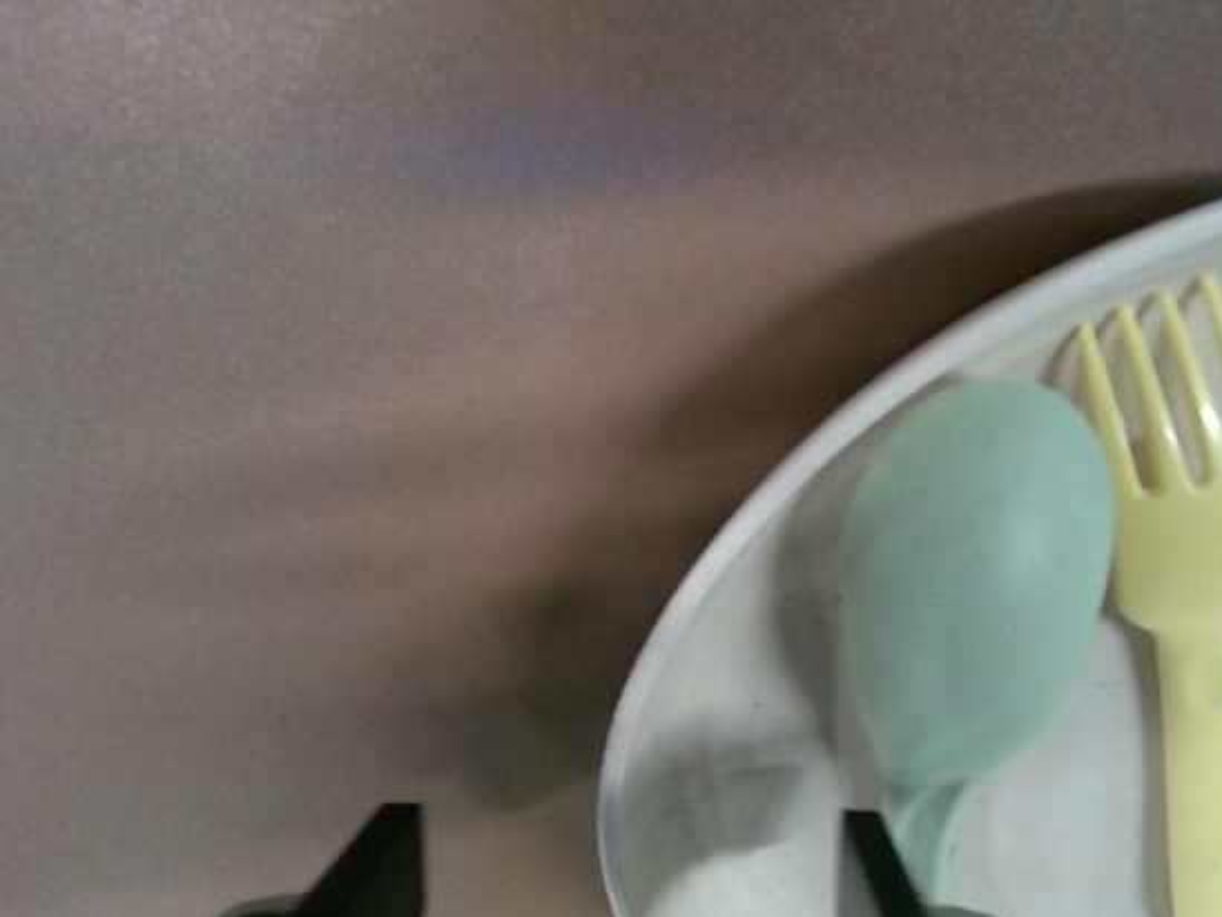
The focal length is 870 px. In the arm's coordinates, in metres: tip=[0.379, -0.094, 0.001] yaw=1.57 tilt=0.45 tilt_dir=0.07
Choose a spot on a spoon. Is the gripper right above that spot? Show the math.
Spoon: at (980, 594)
Where the gripper would land: (630, 871)
Error right in the image ≈ 0.051 m
Error up in the image ≈ 0.072 m
Image right, in the arm's axes = (cos(yaw), sin(yaw)) = (cos(1.57), sin(1.57)) = (0.001, 1.000)
Image up, in the arm's axes = (-sin(yaw), cos(yaw)) = (-1.000, 0.001)
Move = error right × image right + error up × image up = 0.051 × (0.001, 1.000) + 0.072 × (-1.000, 0.001) = (-0.072, 0.051) m
Goal = tip + move = (0.379, -0.094) + (-0.072, 0.051) = (0.307, -0.043) m
Distance to move = √((-0.072)² + 0.051²) = 0.088 m
Lined up (within 0.02 m)? 0.088 ≥ 0.02, so no
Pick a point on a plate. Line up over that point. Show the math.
Plate: at (701, 737)
Where the gripper would land: (630, 871)
Error right in the image ≈ 0.014 m
Error up in the image ≈ 0.034 m
Image right, in the arm's axes = (cos(yaw), sin(yaw)) = (cos(1.57), sin(1.57)) = (0.001, 1.000)
Image up, in the arm's axes = (-sin(yaw), cos(yaw)) = (-1.000, 0.001)
Move = error right × image right + error up × image up = 0.014 × (0.001, 1.000) + 0.034 × (-1.000, 0.001) = (-0.034, 0.014) m
Goal = tip + move = (0.379, -0.094) + (-0.034, 0.014) = (0.345, -0.080) m
Distance to move = √((-0.034)² + 0.014²) = 0.037 m
Lined up already (within 0.02 m)? 0.037 ≥ 0.02, so no
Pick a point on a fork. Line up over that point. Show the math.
Fork: at (1203, 603)
Where the gripper would land: (630, 871)
Error right in the image ≈ 0.089 m
Error up in the image ≈ 0.063 m
Image right, in the arm's axes = (cos(yaw), sin(yaw)) = (cos(1.57), sin(1.57)) = (0.001, 1.000)
Image up, in the arm's axes = (-sin(yaw), cos(yaw)) = (-1.000, 0.001)
Move = error right × image right + error up × image up = 0.089 × (0.001, 1.000) + 0.063 × (-1.000, 0.001) = (-0.063, 0.089) m
Goal = tip + move = (0.379, -0.094) + (-0.063, 0.089) = (0.316, -0.005) m
Distance to move = √((-0.063)² + 0.089²) = 0.109 m
Lined up already (within 0.02 m)? 0.109 ≥ 0.02, so no
